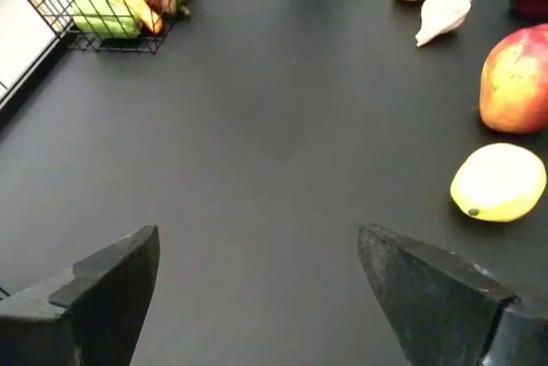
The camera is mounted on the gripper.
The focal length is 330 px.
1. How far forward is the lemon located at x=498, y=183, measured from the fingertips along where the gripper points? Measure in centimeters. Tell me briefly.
Roughly 12.8 centimetres ahead of the tips.
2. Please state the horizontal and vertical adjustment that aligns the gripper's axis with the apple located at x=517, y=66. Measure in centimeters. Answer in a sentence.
You'd move 22.1 centimetres to the right and 5.6 centimetres up.
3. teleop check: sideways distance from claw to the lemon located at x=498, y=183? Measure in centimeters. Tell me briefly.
Just about 18.8 centimetres to the right.
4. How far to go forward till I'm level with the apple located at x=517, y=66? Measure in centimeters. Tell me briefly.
About 18.1 centimetres.
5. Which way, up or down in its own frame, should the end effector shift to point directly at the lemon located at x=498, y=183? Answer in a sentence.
For pointing at the lemon located at x=498, y=183, the required vertical shift in the tool frame is down.
